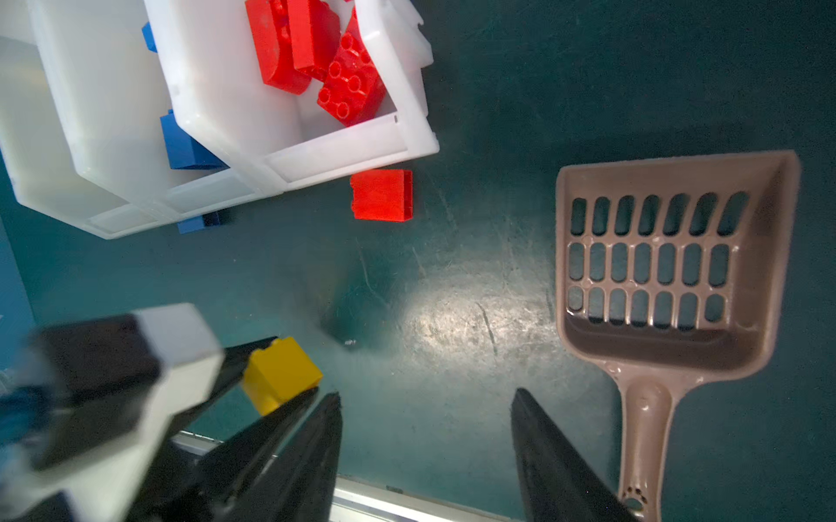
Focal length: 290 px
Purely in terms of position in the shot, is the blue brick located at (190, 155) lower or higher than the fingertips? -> Higher.
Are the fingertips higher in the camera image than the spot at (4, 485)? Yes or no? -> Yes.
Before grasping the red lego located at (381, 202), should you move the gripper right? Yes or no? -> No.
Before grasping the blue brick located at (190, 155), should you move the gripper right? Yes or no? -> No.
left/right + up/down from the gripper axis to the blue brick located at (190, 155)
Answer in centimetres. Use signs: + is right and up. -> (-17.6, 4.1)
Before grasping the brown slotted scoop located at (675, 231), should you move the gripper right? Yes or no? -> Yes.
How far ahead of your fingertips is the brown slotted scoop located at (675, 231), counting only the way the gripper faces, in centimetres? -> 7.6
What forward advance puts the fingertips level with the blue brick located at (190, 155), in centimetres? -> 17.3
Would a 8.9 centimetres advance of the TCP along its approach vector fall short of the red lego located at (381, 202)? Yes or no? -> Yes.
